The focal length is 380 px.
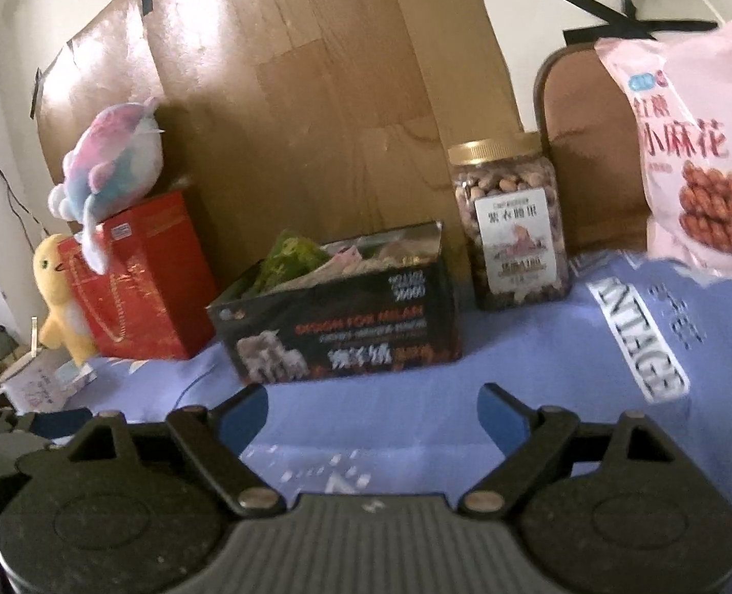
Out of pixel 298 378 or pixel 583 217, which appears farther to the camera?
pixel 583 217

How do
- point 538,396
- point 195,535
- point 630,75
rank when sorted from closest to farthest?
1. point 195,535
2. point 538,396
3. point 630,75

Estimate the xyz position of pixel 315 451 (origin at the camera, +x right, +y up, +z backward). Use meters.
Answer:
(-0.033, -0.100, -0.231)

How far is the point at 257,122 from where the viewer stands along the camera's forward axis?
40.6 centimetres

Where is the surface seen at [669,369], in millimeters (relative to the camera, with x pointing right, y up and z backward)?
(192, -46, -183)

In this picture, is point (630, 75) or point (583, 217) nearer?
point (630, 75)

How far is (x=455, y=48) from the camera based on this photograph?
324mm

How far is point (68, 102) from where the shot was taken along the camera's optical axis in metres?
0.433

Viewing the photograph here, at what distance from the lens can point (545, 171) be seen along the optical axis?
0.287 meters

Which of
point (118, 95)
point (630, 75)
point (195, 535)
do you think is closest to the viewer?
point (195, 535)

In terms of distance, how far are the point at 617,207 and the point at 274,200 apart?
397mm

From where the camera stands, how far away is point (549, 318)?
0.946ft

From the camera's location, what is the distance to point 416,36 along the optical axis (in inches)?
12.74

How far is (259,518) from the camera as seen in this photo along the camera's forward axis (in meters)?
0.053

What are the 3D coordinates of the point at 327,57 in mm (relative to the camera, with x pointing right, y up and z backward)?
(-42, 258, -351)

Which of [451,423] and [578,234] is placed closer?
[451,423]

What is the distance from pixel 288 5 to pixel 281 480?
45.0cm

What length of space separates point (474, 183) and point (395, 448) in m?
0.221

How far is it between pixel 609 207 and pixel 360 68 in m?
0.303

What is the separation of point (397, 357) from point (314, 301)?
0.248ft

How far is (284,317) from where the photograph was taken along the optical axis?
0.294 metres

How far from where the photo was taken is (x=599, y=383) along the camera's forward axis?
205mm

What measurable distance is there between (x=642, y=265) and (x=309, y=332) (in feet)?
1.027
